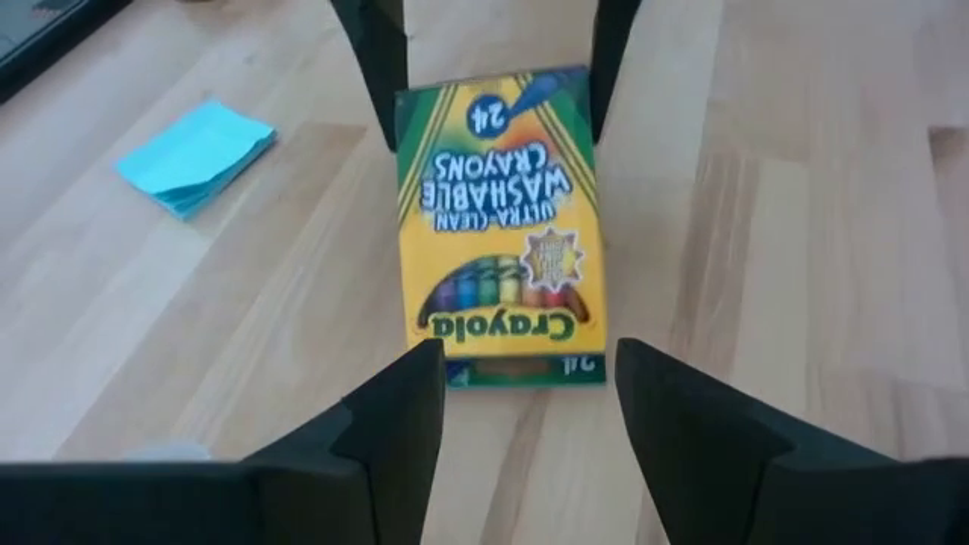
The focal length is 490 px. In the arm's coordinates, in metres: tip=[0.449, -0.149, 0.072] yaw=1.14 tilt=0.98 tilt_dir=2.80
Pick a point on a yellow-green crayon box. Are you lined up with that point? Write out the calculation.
Yellow-green crayon box: at (503, 273)
Where the gripper would land if lowered vertically: (546, 458)
Offset right in the image ~ -0.010 m
Offset up in the image ~ 0.050 m
Image right, in the arm's axes = (cos(yaw), sin(yaw)) = (cos(1.14), sin(1.14)) = (0.418, 0.909)
Image up, in the arm's axes = (-sin(yaw), cos(yaw)) = (-0.909, 0.418)
Move = offset right * image right + offset up * image up = -0.010 * (0.418, 0.909) + 0.050 * (-0.909, 0.418) = (-0.050, 0.012) m
Target = tip + move = (0.449, -0.149) + (-0.050, 0.012) = (0.399, -0.137) m
Length of the move = sqrt((-0.050)**2 + 0.012**2) = 0.051 m
Lined up (within 0.02 m)? 0.051 >= 0.02, so no
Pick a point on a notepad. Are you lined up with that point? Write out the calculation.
Notepad: at (183, 167)
Where the gripper would land if lowered vertically: (546, 458)
Offset right in the image ~ -0.205 m
Offset up in the image ~ 0.176 m
Image right, in the arm's axes = (cos(yaw), sin(yaw)) = (cos(1.14), sin(1.14)) = (0.418, 0.909)
Image up, in the arm's axes = (-sin(yaw), cos(yaw)) = (-0.909, 0.418)
Move = offset right * image right + offset up * image up = -0.205 * (0.418, 0.909) + 0.176 * (-0.909, 0.418) = (-0.246, -0.113) m
Target = tip + move = (0.449, -0.149) + (-0.246, -0.113) = (0.203, -0.262) m
Length of the move = sqrt((-0.246)**2 + (-0.113)**2) = 0.271 m
Lined up (within 0.02 m)? 0.271 >= 0.02, so no
